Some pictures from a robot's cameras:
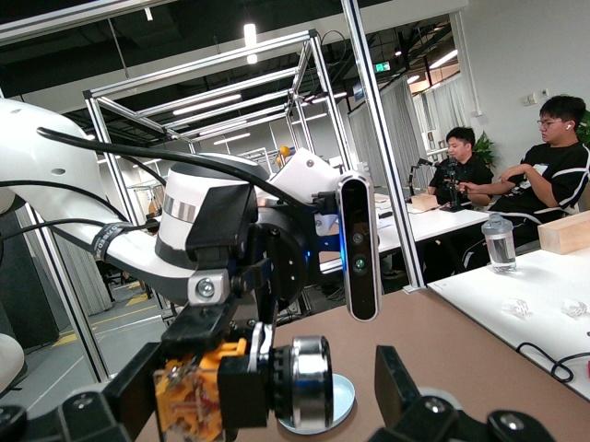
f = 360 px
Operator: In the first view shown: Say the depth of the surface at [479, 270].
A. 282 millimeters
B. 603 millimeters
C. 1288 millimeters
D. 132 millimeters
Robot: C
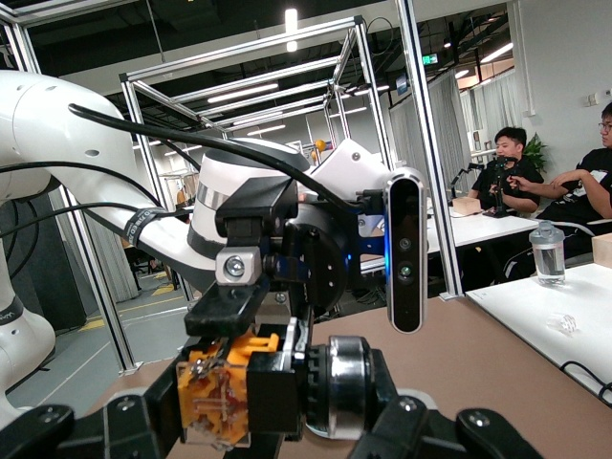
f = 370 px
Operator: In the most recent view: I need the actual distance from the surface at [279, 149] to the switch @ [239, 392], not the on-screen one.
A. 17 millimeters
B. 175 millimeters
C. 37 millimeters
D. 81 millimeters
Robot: B
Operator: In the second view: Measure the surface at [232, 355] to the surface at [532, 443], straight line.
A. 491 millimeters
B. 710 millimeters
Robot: B
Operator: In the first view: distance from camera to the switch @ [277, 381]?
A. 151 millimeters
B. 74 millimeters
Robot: A
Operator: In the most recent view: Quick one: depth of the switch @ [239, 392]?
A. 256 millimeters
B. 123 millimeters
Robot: B
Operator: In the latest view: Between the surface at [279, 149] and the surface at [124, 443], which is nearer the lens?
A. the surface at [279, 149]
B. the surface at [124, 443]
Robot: B
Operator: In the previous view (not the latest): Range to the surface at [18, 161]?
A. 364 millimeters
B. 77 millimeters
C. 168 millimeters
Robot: A
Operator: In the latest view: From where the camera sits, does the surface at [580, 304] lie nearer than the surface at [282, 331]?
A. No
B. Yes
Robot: A
